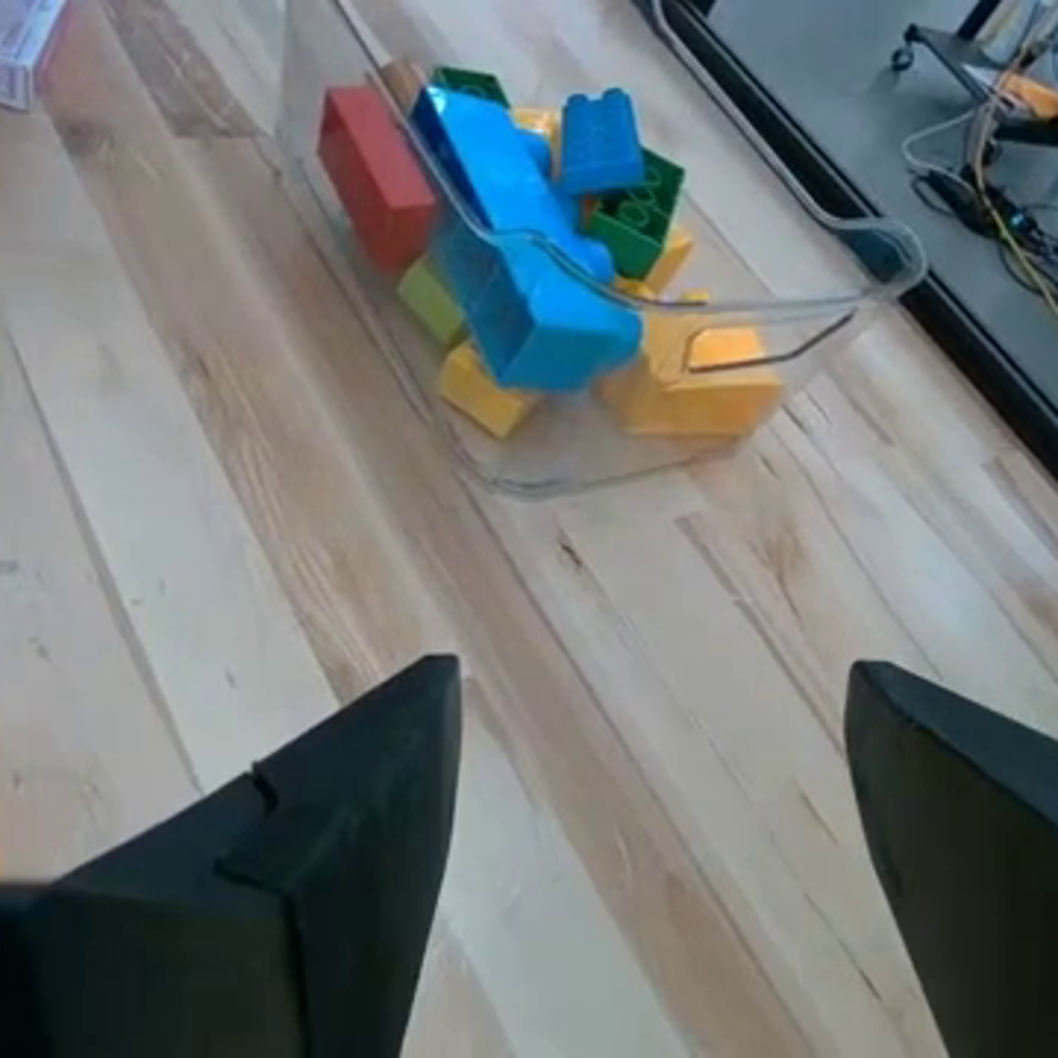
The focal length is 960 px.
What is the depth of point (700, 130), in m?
0.57
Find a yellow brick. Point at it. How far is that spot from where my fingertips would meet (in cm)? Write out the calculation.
Where the fingertips would meet: at (658, 695), depth ~ 10.9 cm
Yellow brick: at (498, 407), depth ~ 35.5 cm
Forward = object depth - fingertip depth = 35.5 - 10.9 = 24.6 cm
Right of the fingertips ~ -3.5 cm
Down from the fingertips ~ -6.5 cm
Distance = sqrt(forward**2 + right**2 + down**2) = sqrt(24.6**2 + (-3.5)**2 + (-6.5)**2) = 25.7 cm
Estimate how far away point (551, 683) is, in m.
0.31
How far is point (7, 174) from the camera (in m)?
0.35
